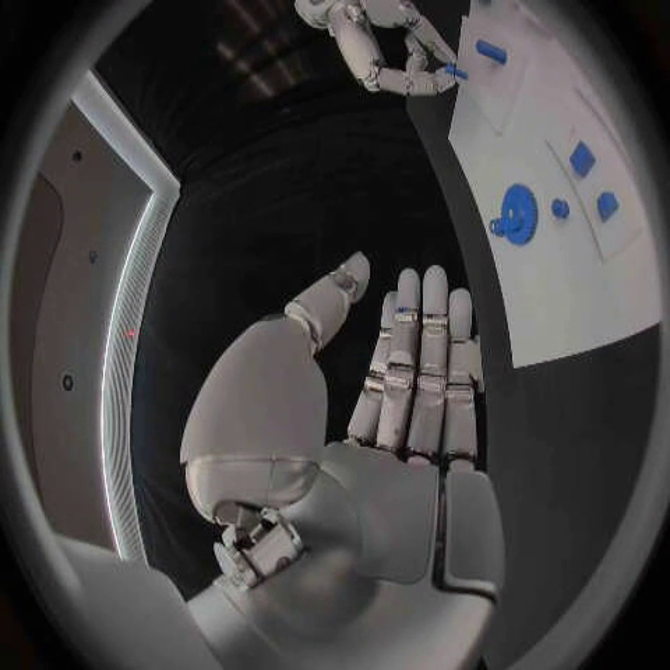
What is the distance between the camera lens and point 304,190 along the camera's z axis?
667 millimetres

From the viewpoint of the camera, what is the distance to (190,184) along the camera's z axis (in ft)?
3.359

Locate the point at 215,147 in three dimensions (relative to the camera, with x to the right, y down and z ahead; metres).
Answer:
(-0.898, -1.091, 0.965)

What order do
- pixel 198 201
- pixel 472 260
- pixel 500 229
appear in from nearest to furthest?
pixel 500 229
pixel 472 260
pixel 198 201

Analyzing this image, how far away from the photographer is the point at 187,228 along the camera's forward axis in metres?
0.898

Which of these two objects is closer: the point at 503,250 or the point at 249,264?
the point at 503,250

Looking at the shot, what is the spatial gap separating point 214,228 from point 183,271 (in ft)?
0.864

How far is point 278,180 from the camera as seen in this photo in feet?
2.383

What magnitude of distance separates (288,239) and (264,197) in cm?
27.2

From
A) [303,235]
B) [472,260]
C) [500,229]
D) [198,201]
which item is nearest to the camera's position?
[500,229]

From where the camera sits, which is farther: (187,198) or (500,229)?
(187,198)

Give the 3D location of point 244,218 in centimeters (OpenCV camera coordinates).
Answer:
(-42.0, -41.4, 74.1)

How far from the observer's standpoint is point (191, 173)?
104.1cm

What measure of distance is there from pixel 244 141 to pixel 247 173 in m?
0.340

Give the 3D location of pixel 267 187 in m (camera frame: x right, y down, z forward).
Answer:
(-0.323, -0.531, 0.739)

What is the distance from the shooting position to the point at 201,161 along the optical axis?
3.266 ft

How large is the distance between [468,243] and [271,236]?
0.646 metres

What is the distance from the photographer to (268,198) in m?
0.720

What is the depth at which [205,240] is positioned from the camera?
0.801 meters

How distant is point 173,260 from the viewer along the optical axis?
0.865 m

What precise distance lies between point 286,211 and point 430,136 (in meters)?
0.543

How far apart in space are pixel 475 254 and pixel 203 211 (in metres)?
1.300

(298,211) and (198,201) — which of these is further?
(198,201)
